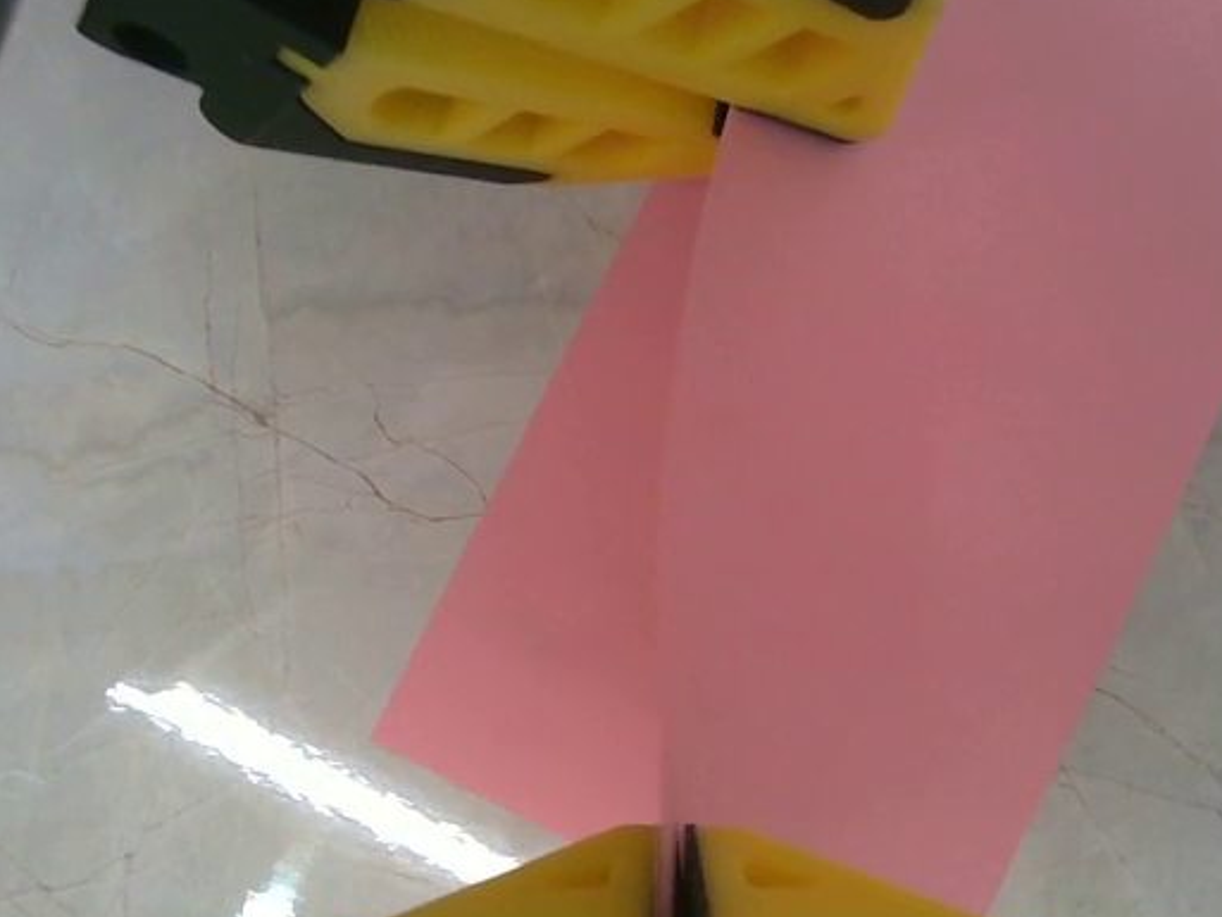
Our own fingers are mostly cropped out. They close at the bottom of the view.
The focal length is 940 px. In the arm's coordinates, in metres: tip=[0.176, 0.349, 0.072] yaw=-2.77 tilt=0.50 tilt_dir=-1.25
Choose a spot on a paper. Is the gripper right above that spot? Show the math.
Paper: at (525, 694)
Going straight down, the gripper lands at: (668, 747)
Gap right in the picture: about -0.023 m
Gap up in the picture: about 0.009 m
Picture right, in the arm's axes = (cos(yaw), sin(yaw)) = (cos(-2.77), sin(-2.77)) = (-0.932, -0.363)
Picture up, in the arm's axes = (-sin(yaw), cos(yaw)) = (0.363, -0.932)
Move = gap right * picture right + gap up * picture up = -0.023 * (-0.932, -0.363) + 0.009 * (0.363, -0.932) = (0.025, 0.000) m
New position = tip + move = (0.176, 0.349) + (0.025, 0.000) = (0.201, 0.349) m
Length of the move = sqrt(0.025^2 + 0.000^2) = 0.025 m
Lined up (within 0.02 m)? 0.025 >= 0.02, so no
